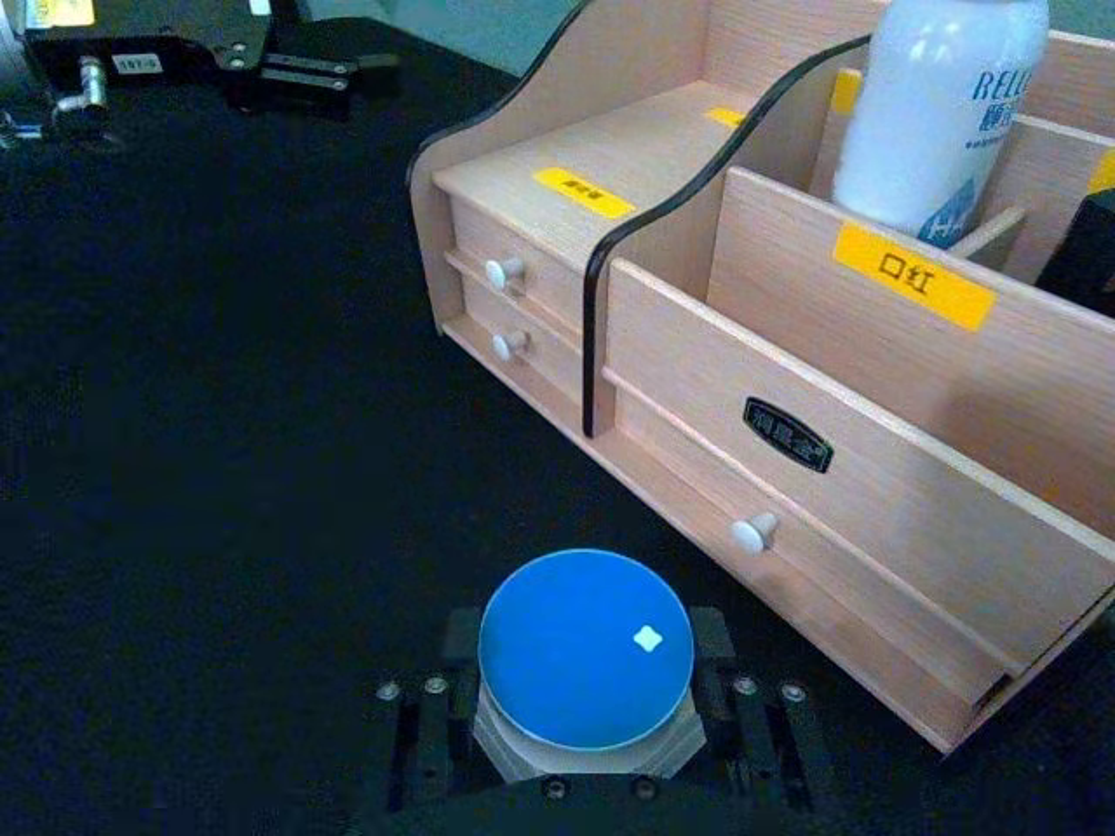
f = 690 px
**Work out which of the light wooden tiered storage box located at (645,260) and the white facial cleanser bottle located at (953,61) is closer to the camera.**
The white facial cleanser bottle.

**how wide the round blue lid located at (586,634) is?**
4.7cm.

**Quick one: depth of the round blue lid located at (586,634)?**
15.2cm.

